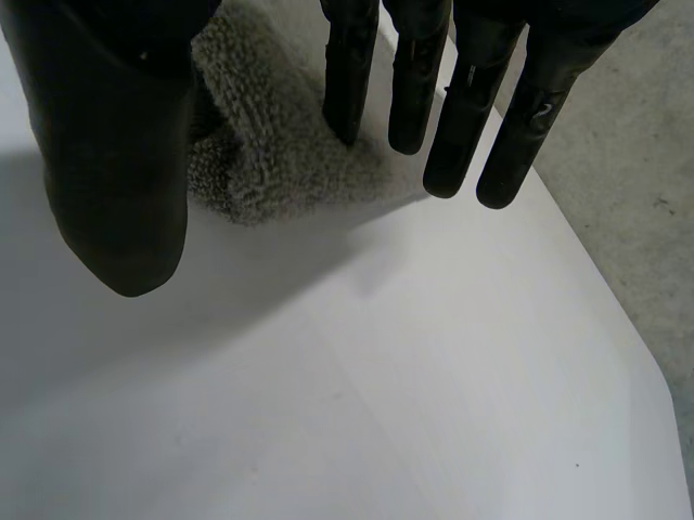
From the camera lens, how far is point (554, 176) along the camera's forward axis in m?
0.60

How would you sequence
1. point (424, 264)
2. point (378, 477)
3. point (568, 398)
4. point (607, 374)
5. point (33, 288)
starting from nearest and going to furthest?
point (33, 288), point (378, 477), point (424, 264), point (568, 398), point (607, 374)

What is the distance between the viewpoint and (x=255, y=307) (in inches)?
6.16

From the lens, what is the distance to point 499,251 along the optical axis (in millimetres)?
349

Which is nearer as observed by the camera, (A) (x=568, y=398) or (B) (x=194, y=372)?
(B) (x=194, y=372)

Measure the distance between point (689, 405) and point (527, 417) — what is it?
0.53 m

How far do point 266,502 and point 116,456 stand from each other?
45 millimetres

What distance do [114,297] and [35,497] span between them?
5.1 cm

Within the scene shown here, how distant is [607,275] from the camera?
60.6cm

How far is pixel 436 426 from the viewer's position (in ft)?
0.64

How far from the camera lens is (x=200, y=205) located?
16.1cm

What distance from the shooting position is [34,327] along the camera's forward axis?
0.11 meters

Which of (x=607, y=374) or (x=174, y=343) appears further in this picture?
(x=607, y=374)

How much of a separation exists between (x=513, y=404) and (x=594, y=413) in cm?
13.8

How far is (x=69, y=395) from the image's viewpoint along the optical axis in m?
0.11

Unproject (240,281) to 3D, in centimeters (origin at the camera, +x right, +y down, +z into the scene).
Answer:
(-3.8, 0.9, 15.8)

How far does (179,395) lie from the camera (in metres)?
0.12

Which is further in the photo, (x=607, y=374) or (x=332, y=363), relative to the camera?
(x=607, y=374)

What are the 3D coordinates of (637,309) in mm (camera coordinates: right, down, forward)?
(418, 75, 602)

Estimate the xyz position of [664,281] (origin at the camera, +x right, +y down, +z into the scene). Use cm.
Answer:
(43.5, 3.3, 57.3)

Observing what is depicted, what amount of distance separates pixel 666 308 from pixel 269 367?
25.22 inches

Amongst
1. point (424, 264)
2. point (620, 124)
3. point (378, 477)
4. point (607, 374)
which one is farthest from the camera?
point (620, 124)

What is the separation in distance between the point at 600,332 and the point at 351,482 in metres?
0.42
